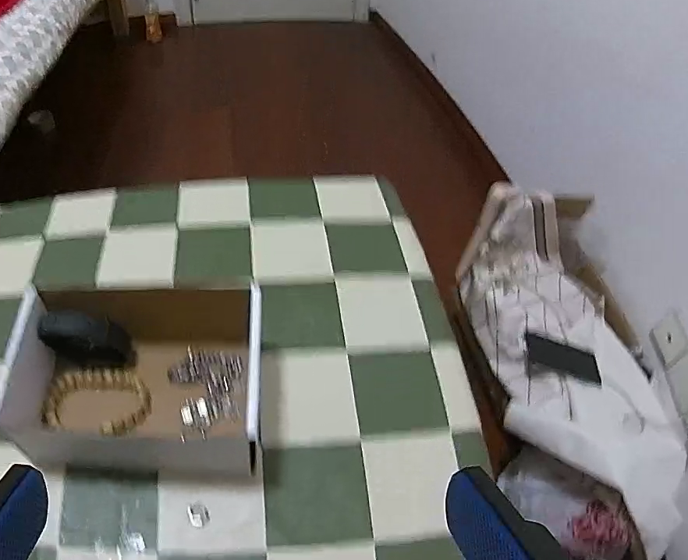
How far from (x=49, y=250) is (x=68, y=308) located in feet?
0.474

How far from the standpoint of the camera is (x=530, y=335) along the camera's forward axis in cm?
75.1

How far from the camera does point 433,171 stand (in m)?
1.390

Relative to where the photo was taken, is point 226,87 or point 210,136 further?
point 226,87

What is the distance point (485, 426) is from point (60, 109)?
1654mm

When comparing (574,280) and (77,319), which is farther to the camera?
(574,280)

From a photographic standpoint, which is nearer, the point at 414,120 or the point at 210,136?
the point at 210,136

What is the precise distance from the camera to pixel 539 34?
102.2 cm

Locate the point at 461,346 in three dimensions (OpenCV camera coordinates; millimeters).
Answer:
(244, 130, 965)

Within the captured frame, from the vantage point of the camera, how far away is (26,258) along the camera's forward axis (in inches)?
16.56

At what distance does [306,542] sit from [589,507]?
538 millimetres

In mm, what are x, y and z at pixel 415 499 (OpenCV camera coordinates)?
(58, 158, 327)

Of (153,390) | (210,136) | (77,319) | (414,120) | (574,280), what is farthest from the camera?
(414,120)

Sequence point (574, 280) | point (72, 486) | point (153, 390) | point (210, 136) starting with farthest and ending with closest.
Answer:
1. point (210, 136)
2. point (574, 280)
3. point (153, 390)
4. point (72, 486)

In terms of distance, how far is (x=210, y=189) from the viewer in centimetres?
51.8

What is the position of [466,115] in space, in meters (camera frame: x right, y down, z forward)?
(0.416, -0.533, 1.480)

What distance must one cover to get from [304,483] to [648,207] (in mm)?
813

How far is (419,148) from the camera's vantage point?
1457 millimetres

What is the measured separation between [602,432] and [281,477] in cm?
52.3

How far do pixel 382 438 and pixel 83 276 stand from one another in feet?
1.026

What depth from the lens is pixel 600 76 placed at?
0.848m

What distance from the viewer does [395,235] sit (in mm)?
507

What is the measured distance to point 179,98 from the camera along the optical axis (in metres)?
1.510
